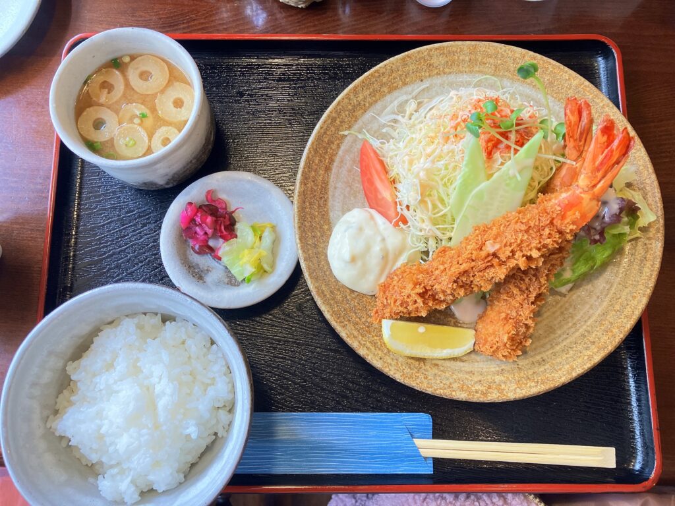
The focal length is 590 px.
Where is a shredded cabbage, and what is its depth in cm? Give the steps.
Pixel: (442, 158)
Edge pixels: (397, 192), (521, 101)
Size in the image = √((521 − 397)² + (192 − 101)²) = 154 px
True size ≈ 11.3 cm
Distance from the camera = focal length × true size / size in the image = 590 × 11.3 / 154 = 43.3 cm
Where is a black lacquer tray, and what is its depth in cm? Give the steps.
Pixel: (294, 327)
Edge pixels: (67, 49), (653, 478)
Size in the image = √((653 − 67)² + (478 − 49)²) = 726 px
True size ≈ 52.5 cm
Distance from the camera = focal length × true size / size in the image = 590 × 52.5 / 726 = 42.7 cm
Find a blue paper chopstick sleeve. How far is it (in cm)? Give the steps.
Pixel: (336, 444)
Edge pixels: (246, 447), (430, 437)
Size in the image = √((430 − 246)² + (447 − 437)²) = 184 px
True size ≈ 12.5 cm
Distance from the camera = focal length × true size / size in the image = 590 × 12.5 / 184 = 40.1 cm
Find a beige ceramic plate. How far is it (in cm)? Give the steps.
Pixel: (559, 317)
Edge pixels: (338, 99), (594, 363)
Size in the image = √((594 − 338)² + (363 − 99)²) = 368 px
True size ≈ 25.8 cm
Distance from the camera = focal length × true size / size in the image = 590 × 25.8 / 368 = 41.4 cm
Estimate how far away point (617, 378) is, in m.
0.421
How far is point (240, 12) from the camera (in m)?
0.483
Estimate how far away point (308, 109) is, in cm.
46.3
